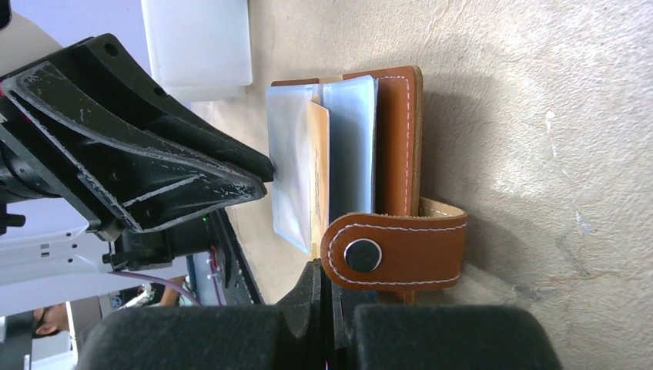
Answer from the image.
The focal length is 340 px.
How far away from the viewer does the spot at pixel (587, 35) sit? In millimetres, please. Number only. 75
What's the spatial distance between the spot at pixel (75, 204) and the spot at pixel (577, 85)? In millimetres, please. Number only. 230
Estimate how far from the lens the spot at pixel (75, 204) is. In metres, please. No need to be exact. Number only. 0.18
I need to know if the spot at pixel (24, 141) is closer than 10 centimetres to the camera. No
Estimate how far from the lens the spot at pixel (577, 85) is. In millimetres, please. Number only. 77
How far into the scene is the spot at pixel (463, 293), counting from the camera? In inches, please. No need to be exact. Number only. 5
